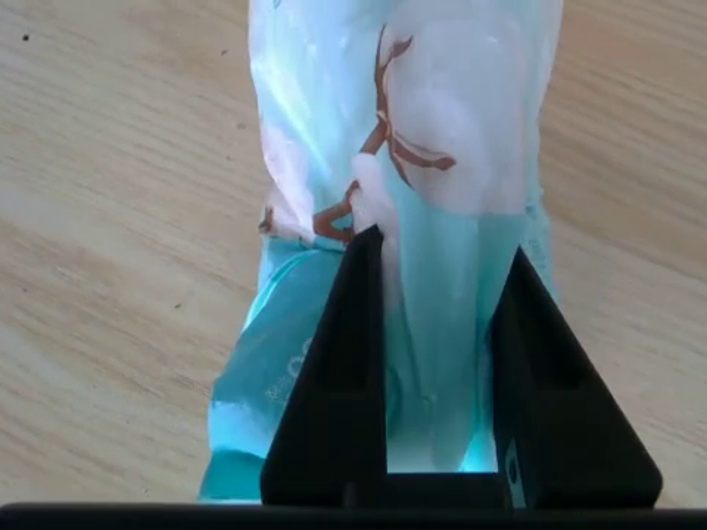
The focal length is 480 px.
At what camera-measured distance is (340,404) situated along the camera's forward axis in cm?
7.7

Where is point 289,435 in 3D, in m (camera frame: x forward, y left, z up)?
(0.072, 0.009, -0.025)

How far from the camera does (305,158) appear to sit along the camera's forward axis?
0.134 m

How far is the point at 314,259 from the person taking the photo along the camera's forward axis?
13.4cm

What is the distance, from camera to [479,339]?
97mm

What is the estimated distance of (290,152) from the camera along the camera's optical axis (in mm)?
136

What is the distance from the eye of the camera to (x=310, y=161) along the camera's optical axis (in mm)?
133

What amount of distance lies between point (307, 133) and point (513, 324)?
0.248 ft

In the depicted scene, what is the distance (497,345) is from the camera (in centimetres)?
9.4

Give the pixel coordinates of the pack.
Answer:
(414, 133)

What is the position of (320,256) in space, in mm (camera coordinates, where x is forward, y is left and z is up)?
(135, 9, 2)

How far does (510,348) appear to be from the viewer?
0.086 meters
